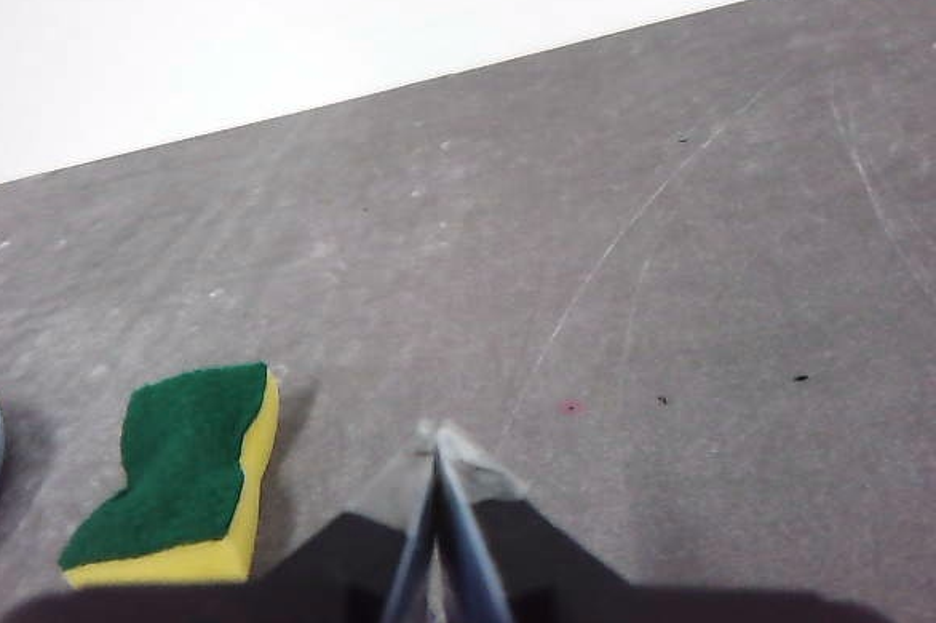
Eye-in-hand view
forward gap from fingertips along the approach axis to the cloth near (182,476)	4.9 inches
